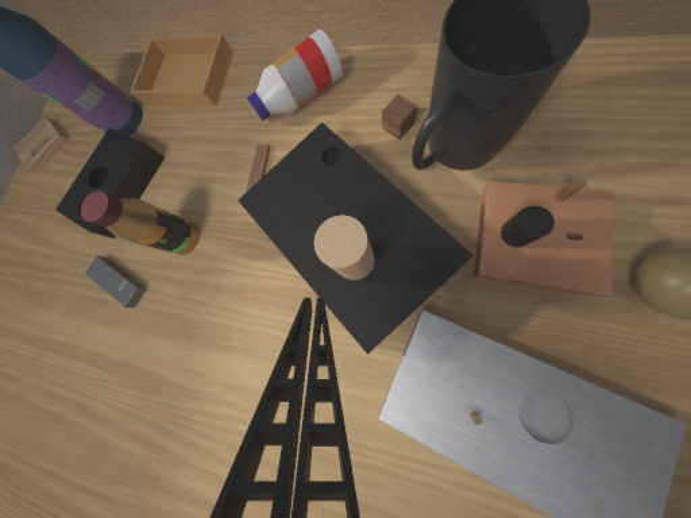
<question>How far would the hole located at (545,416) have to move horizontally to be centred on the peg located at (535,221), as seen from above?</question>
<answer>Around 15.8 centimeters</answer>
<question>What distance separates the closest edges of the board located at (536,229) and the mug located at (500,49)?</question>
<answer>Around 2.3 centimeters</answer>
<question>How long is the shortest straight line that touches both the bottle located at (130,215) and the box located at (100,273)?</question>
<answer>Around 5.7 centimeters</answer>
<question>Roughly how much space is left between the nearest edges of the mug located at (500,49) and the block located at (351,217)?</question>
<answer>Around 2.5 centimeters</answer>
